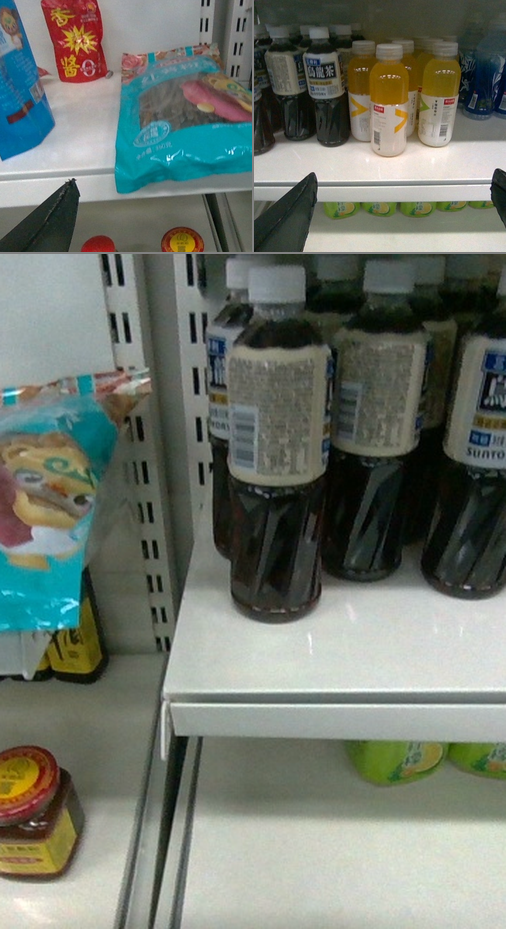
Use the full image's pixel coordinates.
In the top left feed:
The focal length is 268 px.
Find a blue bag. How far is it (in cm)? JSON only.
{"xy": [0, 58], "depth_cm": 27.7}
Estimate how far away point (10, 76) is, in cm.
28.9
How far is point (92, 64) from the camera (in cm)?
51.9
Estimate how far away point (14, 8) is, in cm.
31.3
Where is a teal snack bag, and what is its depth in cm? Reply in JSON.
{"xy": [209, 119], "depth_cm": 28.4}
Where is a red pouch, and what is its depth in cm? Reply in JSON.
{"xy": [73, 33], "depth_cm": 48.7}
